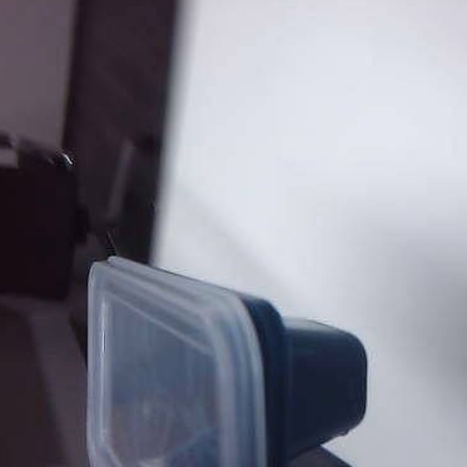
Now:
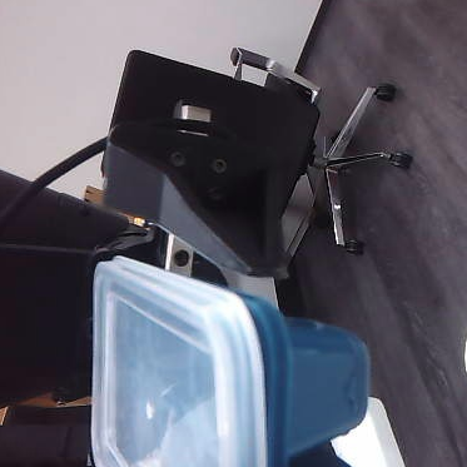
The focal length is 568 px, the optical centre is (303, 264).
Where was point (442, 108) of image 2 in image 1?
hidden
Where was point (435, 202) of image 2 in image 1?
hidden
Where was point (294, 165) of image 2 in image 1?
[63, 234]
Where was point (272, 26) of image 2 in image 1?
[21, 100]
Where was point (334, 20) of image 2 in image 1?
[87, 82]
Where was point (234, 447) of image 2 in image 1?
moved
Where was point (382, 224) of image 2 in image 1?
hidden
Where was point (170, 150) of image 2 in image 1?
moved
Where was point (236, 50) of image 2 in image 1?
out of view
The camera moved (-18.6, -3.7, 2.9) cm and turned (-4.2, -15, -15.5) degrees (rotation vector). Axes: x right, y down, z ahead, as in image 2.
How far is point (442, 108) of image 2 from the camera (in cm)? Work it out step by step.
Same point in image 1: hidden, so can't triangulate
Depth: about 192.1 cm
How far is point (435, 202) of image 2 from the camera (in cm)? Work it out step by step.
Same point in image 1: hidden, so can't triangulate
Depth: about 183.5 cm
